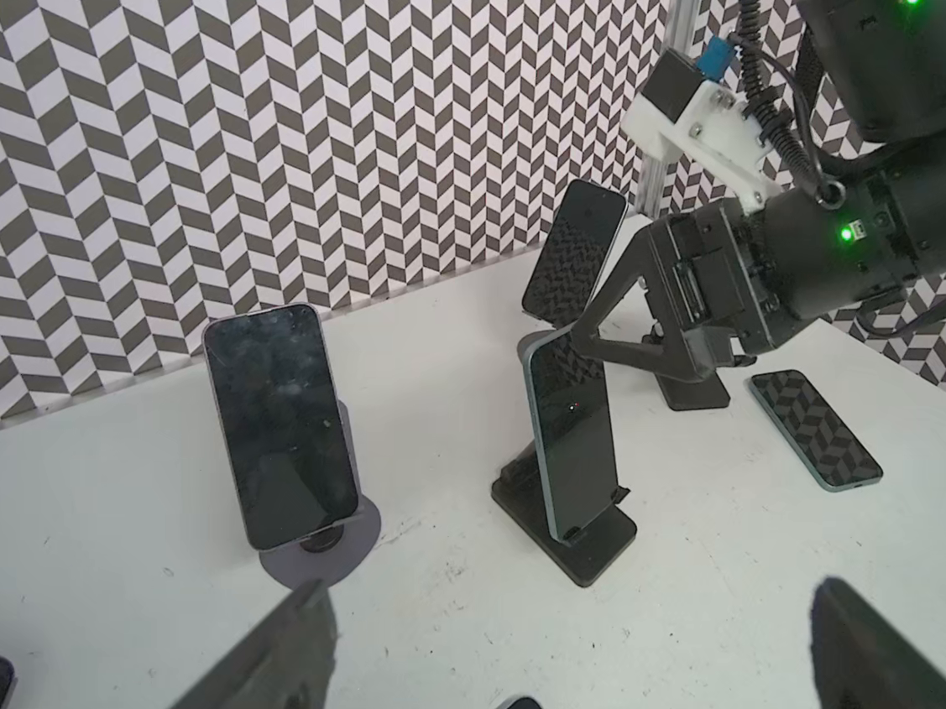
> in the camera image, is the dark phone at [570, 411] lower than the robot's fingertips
no
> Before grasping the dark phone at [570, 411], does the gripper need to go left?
no
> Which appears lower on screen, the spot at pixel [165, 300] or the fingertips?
the fingertips
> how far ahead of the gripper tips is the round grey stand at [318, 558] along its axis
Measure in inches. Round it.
approximately 9 inches
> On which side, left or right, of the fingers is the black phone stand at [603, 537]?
right
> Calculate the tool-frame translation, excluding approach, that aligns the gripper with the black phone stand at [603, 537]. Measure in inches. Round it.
right by 2 inches; down by 11 inches
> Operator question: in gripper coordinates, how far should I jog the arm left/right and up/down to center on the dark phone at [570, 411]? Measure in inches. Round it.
right by 1 inch; down by 7 inches
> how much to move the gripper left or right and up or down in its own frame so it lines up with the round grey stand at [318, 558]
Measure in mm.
left by 180 millimetres; down by 280 millimetres
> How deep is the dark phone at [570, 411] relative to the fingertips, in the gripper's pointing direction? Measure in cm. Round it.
approximately 27 centimetres
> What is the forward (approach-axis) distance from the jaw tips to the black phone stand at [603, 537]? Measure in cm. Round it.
approximately 26 centimetres
